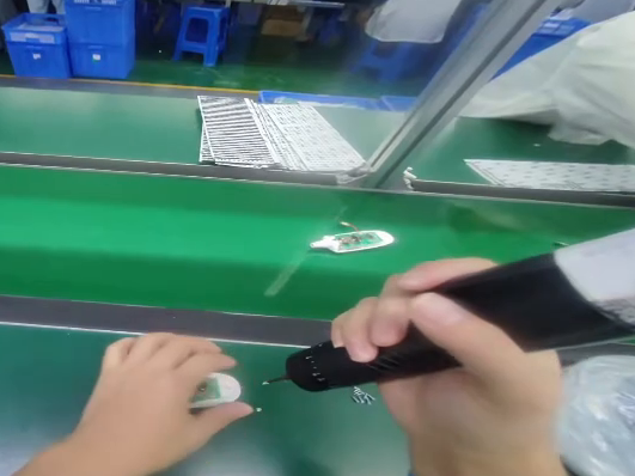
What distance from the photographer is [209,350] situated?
0.291 m

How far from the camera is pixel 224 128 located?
0.693 meters

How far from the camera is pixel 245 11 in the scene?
359.3 cm

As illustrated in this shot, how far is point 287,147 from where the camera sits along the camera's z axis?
2.339 ft

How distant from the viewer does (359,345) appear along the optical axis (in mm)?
215

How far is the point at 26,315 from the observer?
11.27 inches

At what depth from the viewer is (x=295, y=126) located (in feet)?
2.634

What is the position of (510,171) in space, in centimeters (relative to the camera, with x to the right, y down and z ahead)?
(30.8, -15.6, 87.5)

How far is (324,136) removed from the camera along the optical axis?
2.606 feet

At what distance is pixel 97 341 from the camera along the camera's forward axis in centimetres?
30.7
